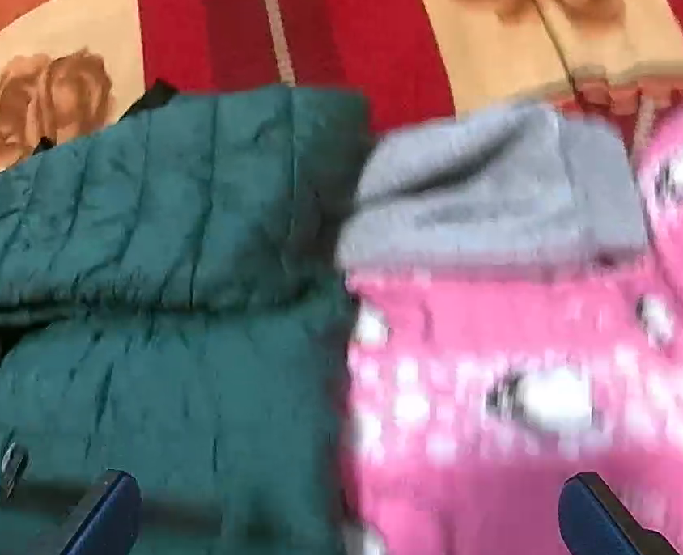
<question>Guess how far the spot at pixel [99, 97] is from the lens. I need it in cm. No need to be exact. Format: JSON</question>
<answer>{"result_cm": 45}</answer>
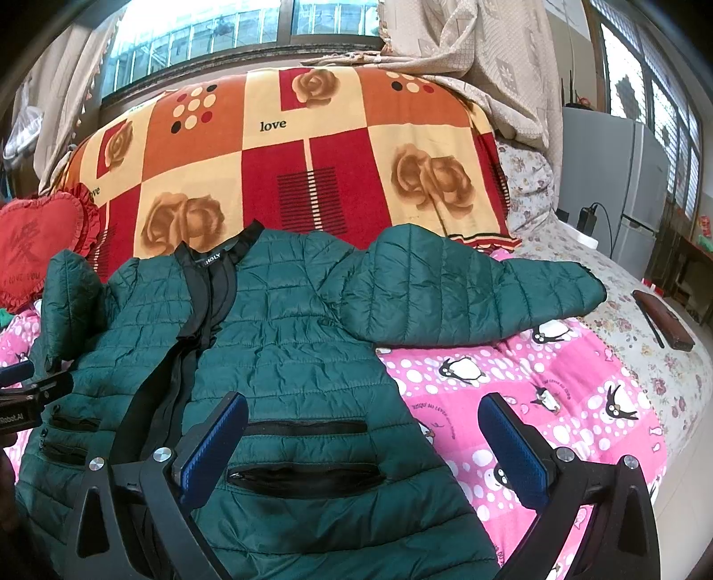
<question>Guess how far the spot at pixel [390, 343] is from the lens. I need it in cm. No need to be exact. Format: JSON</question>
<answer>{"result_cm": 34}</answer>
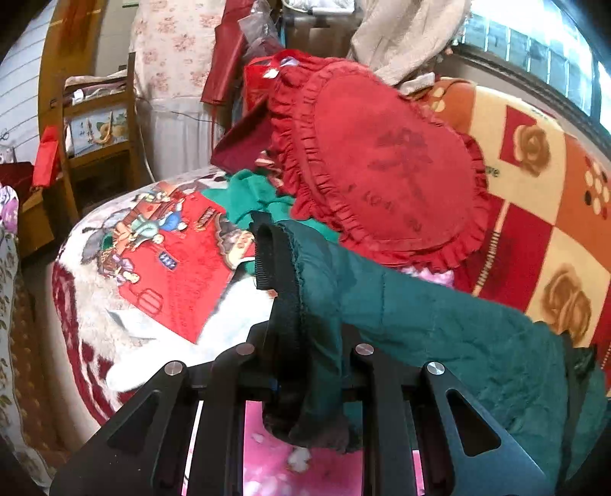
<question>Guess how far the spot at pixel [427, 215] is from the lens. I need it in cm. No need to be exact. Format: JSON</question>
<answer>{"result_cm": 33}</answer>
